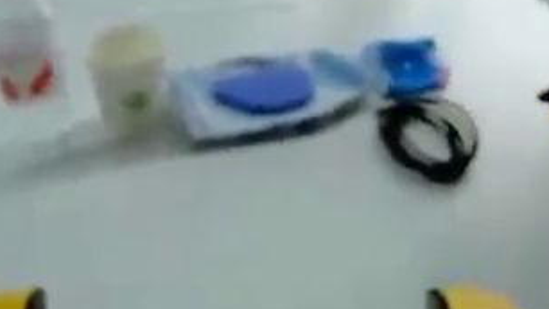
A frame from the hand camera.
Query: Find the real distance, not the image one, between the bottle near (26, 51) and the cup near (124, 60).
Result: As the crow flies, the bottle near (26, 51) to the cup near (124, 60) is 75mm.
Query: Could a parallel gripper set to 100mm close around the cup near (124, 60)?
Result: Yes
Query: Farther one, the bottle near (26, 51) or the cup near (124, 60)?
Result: Of the bottle near (26, 51) and the cup near (124, 60), the more remote from the camera is the cup.
